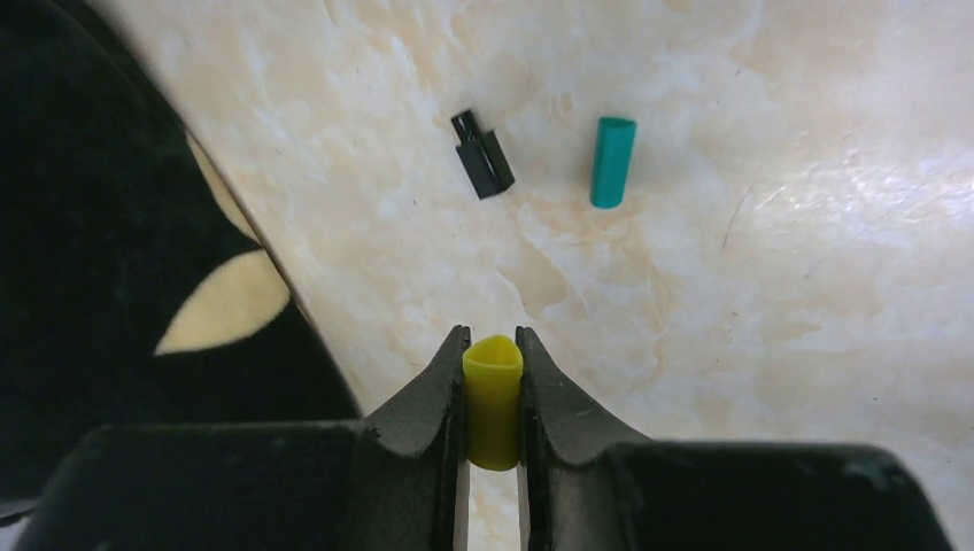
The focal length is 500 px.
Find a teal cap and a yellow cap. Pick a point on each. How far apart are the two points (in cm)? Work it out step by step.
Teal cap: pixel (617, 129), depth ≈ 16.2 cm
Yellow cap: pixel (492, 358), depth ≈ 11.0 cm
Difference in the image plane ≈ 7.8 cm
Depth difference = 16.2 − 11.0 = 5.2 cm
Straight-line distance = √(difference in the image plane² + depth difference²) = √(7.8² + 5.2²) = 9.4 cm
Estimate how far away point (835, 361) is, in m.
0.183
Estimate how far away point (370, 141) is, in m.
0.219
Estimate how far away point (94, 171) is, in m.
0.232
